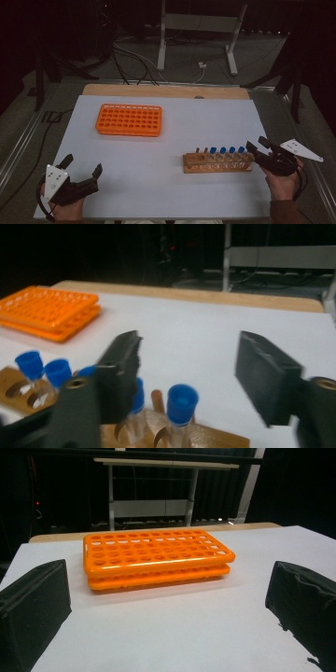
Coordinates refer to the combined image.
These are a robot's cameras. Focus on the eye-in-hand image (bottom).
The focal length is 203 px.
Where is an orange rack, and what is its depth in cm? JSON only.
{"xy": [156, 557], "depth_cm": 31.9}
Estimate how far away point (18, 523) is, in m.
1.272
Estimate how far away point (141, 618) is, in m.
0.264
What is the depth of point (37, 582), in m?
0.068
